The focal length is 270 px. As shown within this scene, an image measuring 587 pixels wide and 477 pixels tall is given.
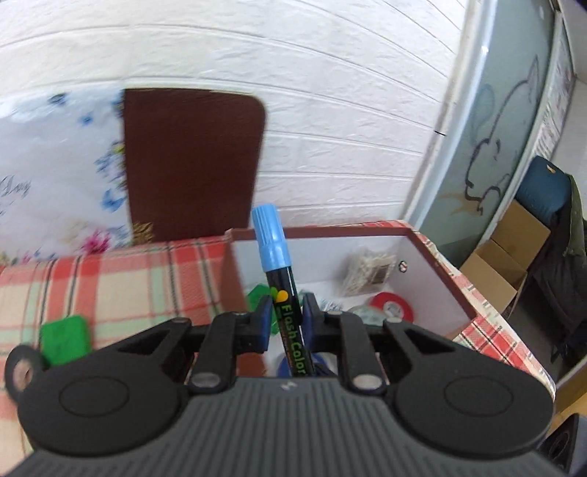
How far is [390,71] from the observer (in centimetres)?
44.1

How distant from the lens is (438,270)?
34.3 cm

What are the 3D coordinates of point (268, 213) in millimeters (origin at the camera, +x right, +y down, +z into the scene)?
(-10, -14, 162)

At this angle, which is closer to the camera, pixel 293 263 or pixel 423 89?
pixel 293 263

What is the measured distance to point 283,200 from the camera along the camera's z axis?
0.521 metres

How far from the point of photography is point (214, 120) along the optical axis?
34.7 centimetres

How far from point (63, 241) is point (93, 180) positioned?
11.7 centimetres

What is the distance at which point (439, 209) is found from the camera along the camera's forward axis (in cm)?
80.8

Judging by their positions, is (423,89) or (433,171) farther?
(433,171)

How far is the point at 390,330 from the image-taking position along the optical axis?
0.282ft

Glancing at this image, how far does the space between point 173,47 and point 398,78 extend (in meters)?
0.426

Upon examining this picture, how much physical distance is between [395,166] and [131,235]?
1.919 feet

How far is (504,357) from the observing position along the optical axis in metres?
0.333

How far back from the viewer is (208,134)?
35.6 centimetres

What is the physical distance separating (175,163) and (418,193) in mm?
628

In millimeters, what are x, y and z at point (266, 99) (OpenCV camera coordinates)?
(-30, -211, 382)

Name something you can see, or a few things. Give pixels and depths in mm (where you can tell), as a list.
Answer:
- black marker (284, 293): 151 mm
- open brown box (441, 270): 338 mm
- floral cushion (54, 176): 266 mm
- red tape roll (392, 306): 378 mm
- green block (64, 339): 214 mm
- black tape roll (19, 370)
